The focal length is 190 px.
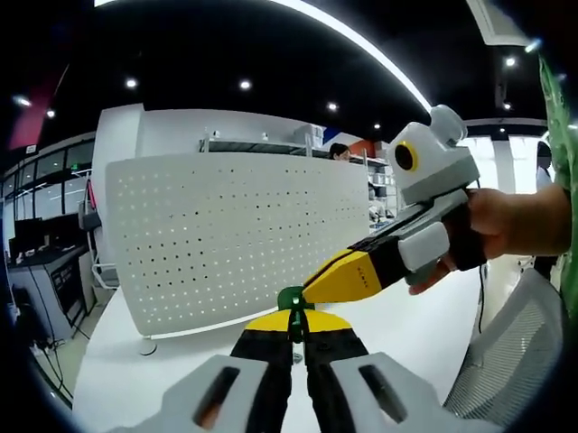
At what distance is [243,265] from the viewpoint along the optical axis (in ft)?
1.269

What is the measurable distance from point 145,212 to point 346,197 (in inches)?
20.03

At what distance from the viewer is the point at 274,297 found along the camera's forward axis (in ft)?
1.419

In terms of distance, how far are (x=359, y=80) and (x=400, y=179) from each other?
334.4 centimetres

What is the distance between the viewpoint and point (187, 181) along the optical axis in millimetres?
313

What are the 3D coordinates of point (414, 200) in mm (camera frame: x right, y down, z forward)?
(110, -18, 149)

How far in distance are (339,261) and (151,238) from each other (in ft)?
1.091

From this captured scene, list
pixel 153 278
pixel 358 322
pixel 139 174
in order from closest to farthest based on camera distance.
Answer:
pixel 139 174
pixel 153 278
pixel 358 322

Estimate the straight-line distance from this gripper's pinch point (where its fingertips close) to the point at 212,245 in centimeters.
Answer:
27.3

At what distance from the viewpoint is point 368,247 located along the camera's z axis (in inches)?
4.50

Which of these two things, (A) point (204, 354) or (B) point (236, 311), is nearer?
(A) point (204, 354)

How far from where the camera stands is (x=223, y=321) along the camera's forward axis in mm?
363

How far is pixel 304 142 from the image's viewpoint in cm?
288.8

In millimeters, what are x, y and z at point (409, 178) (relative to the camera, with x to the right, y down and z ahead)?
(100, -37, 140)

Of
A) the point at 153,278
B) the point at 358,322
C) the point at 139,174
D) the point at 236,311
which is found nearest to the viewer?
the point at 139,174

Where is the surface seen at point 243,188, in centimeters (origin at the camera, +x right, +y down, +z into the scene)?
(-10.3, -6.5, 37.7)

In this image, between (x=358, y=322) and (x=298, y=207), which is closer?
(x=358, y=322)

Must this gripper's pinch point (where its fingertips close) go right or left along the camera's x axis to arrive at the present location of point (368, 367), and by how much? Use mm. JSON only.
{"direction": "right", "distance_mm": 27}

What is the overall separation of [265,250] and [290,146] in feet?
8.052

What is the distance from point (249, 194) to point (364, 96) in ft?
11.989

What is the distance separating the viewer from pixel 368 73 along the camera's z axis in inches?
85.59

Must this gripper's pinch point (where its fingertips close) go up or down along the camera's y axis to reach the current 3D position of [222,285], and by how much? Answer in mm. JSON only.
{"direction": "down", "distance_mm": 84}

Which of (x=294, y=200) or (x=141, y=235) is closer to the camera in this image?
(x=141, y=235)

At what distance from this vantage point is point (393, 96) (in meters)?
2.736

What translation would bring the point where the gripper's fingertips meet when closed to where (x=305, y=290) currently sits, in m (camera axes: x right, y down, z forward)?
(0.010, -0.007, -0.009)

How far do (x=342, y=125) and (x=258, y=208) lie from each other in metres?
4.265

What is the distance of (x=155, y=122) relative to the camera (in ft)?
6.464
